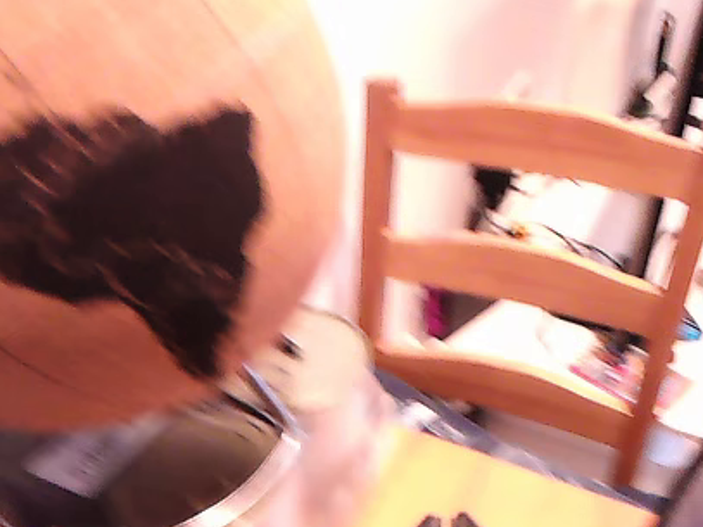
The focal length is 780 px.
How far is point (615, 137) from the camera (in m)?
0.655
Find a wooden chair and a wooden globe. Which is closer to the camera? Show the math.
Wooden chair: pixel (536, 273), depth ≈ 74.0 cm
Wooden globe: pixel (97, 170), depth ≈ 24.0 cm
Comparison: 24.0 < 74.0
Closer to the camera: wooden globe
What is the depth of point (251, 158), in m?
0.270
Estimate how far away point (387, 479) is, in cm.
57.0
